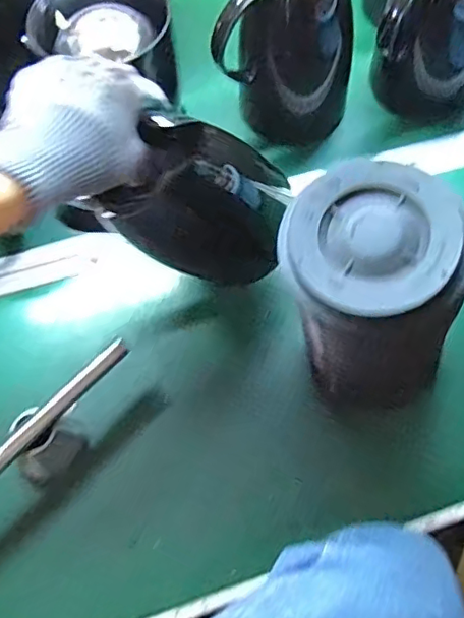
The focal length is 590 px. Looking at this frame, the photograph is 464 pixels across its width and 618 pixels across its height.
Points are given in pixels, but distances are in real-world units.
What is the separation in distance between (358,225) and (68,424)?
13.17 inches

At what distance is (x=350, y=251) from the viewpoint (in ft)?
1.220

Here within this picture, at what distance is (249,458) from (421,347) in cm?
19.0

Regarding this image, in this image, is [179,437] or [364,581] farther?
[179,437]

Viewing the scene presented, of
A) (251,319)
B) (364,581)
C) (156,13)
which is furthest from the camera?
(251,319)

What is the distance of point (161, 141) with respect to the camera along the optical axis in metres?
0.412

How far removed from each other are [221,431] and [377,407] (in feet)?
0.482

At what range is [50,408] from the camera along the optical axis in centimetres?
51.8

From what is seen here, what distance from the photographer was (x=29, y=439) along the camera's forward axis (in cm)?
51.1

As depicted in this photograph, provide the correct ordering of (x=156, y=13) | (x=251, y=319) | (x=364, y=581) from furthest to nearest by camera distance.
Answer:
1. (x=251, y=319)
2. (x=156, y=13)
3. (x=364, y=581)

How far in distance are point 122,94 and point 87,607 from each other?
1.383 feet

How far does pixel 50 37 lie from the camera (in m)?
0.546

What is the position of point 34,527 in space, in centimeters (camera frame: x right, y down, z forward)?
(-17.1, 18.7, 54.7)

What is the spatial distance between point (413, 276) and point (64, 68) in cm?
25.8

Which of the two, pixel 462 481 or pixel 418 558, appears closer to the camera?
pixel 418 558

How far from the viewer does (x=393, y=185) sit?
0.380 metres

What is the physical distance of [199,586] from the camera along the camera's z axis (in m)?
0.528

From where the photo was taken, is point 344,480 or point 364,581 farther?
point 344,480

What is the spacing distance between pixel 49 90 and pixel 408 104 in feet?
1.467

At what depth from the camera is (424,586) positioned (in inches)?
16.36

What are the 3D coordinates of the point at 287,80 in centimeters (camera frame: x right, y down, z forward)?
(6.0, -24.8, 61.4)

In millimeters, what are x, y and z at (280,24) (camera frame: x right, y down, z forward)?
(48, -282, 555)

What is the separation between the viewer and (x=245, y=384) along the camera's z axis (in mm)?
584
